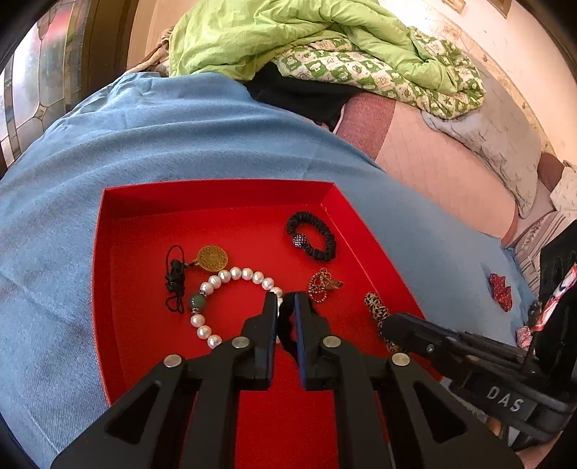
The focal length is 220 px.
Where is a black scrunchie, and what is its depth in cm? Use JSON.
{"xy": [301, 217], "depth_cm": 22.3}
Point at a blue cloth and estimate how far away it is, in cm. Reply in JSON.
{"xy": [147, 127], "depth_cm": 22.0}
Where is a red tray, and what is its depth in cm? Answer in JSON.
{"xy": [285, 427], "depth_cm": 10.6}
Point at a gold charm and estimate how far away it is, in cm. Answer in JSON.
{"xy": [211, 258], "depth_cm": 16.3}
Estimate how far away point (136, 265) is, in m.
0.136
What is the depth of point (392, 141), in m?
0.443
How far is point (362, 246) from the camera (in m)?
0.222
